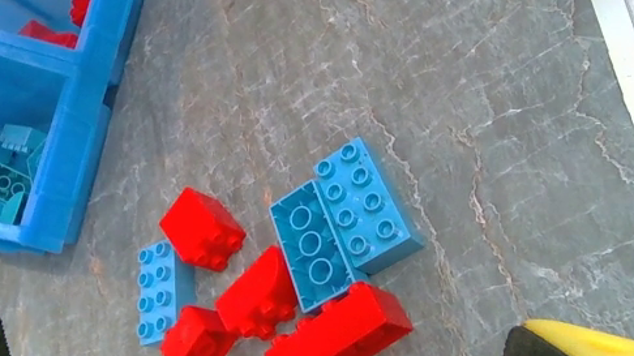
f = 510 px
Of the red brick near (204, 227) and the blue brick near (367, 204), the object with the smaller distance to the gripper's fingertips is the blue brick.
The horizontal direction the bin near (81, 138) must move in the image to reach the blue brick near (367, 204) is right.
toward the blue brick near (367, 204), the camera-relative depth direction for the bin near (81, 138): closer
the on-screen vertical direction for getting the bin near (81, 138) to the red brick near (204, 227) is down
